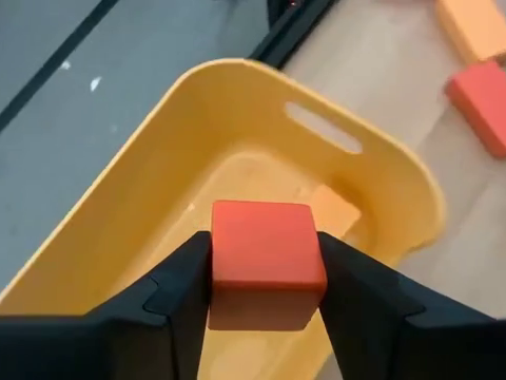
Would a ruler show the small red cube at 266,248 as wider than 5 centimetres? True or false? False.
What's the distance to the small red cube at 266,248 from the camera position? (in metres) Roughly 0.093 metres.
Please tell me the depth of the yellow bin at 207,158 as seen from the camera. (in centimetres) Roughly 23.3 centimetres.
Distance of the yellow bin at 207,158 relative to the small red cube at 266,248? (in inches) Roughly 5.8 inches.
